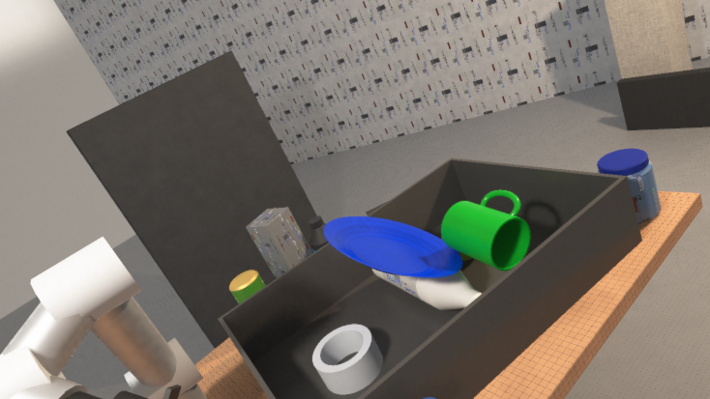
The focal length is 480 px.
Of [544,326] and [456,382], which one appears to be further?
[544,326]

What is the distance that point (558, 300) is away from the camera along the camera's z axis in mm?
702

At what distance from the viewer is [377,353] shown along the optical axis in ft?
2.501

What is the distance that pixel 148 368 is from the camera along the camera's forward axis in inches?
24.98

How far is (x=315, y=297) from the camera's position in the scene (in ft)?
3.139

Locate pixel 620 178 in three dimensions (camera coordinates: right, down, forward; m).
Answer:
(0.399, -0.032, 0.739)

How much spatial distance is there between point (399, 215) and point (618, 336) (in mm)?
821

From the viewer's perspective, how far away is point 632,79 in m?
2.265

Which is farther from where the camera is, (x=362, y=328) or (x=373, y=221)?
(x=373, y=221)

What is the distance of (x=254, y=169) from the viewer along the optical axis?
2062mm

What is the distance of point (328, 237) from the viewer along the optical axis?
77.9 centimetres

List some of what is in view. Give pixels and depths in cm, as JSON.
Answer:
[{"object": "mug", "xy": [481, 229], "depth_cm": 75.0}, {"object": "box", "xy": [279, 240], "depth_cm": 98.4}, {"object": "plate", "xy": [393, 246], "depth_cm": 85.0}]

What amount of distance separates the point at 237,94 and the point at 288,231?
116.5 centimetres

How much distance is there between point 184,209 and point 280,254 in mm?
1049

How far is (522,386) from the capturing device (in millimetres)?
631

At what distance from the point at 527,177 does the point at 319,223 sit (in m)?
0.425

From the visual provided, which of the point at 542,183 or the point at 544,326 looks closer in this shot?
the point at 544,326

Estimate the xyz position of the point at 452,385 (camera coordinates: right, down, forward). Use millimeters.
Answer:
(125, 241, 624)
